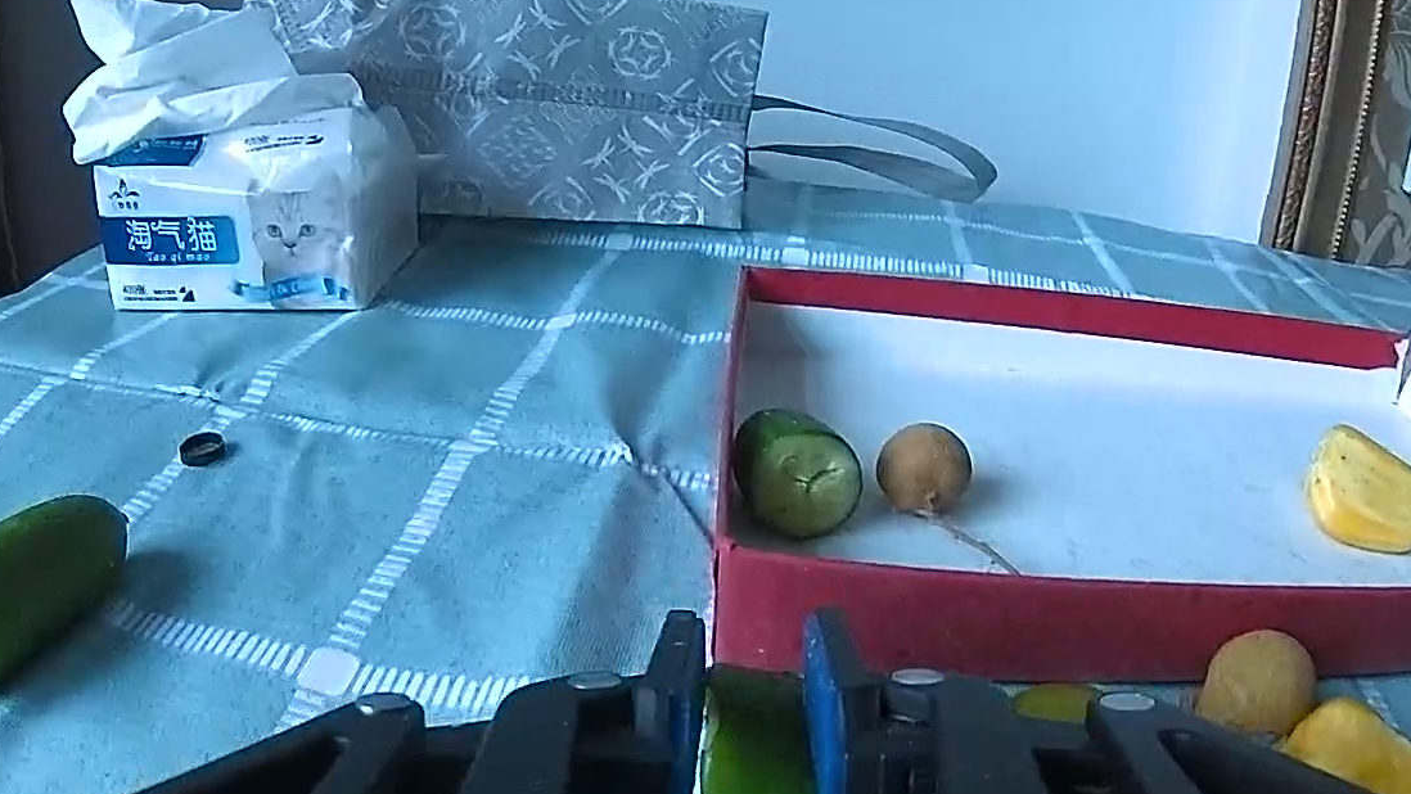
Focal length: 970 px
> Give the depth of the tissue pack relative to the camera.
I'd estimate 356 mm.
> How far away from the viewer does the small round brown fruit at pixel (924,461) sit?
About 268 mm.
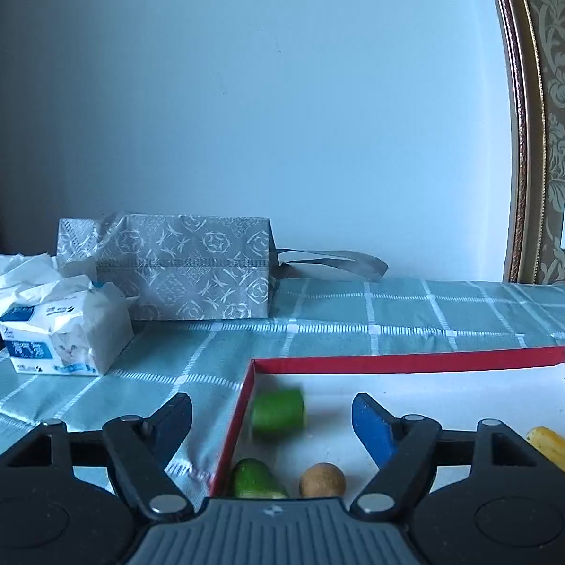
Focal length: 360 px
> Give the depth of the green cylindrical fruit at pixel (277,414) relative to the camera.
I'd estimate 235 mm.
